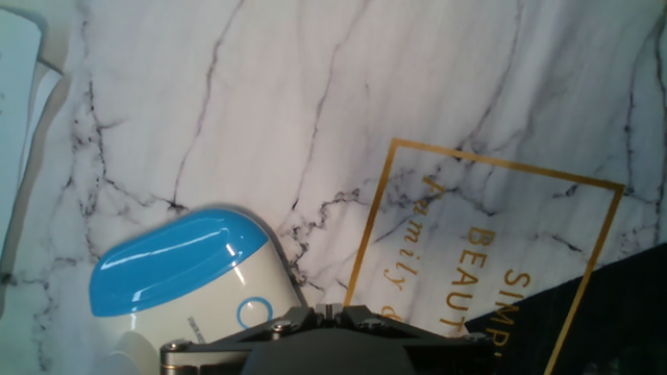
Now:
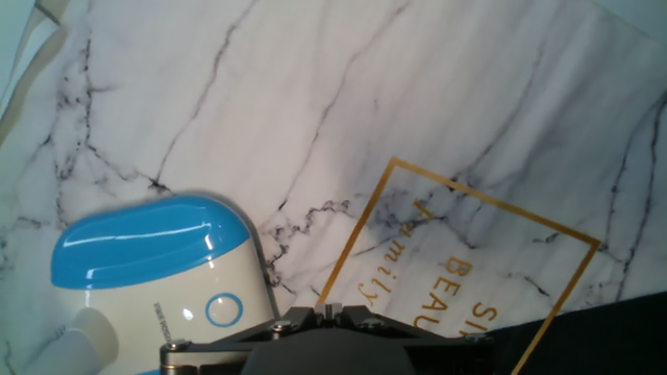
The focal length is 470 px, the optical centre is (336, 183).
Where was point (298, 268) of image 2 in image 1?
[321, 263]
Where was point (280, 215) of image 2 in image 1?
[295, 214]
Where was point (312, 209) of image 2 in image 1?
[324, 203]
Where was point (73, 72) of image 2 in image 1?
[81, 114]
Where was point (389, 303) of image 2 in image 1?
[417, 285]
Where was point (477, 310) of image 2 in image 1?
[509, 278]
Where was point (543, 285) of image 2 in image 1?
[573, 241]
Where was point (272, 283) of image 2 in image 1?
[299, 283]
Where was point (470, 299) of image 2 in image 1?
[500, 268]
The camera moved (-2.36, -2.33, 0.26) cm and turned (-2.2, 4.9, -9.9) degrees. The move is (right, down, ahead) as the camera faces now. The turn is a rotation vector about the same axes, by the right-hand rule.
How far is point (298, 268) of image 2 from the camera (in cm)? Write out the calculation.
Same point in image 1: (321, 263)
Lens distortion: small
Corrected for the turn = (321, 263) rotated by (2.2, -4.9, 9.9) degrees = (269, 238)
Parallax in y = 238 − 268 = -30 px
Pixels from centre = 238 − 183 = 55 px
Depth = (focal length × move down − pixels from centre × move ahead) ÷ parallax = (470 × (-2.33) − 55 × 0.26) ÷ (-30) = (-1095.1 − 14.3) ÷ (-30) = -1109.4 ÷ (-30) = 37.0 cm
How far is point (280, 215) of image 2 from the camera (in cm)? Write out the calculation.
Same point in image 1: (295, 214)
Lens distortion: small
Corrected for the turn = (295, 214) rotated by (2.2, -4.9, 9.9) degrees = (251, 185)
Parallax in y = 185 − 215 = -30 px
Pixels from centre = 185 − 183 = 2 px
Depth = (focal length × move down − pixels from centre × move ahead) ÷ parallax = (470 × (-2.33) − 2 × 0.26) ÷ (-30) = (-1095.1 − 0.52) ÷ (-30) = -1095.62 ÷ (-30) = 36.5 cm
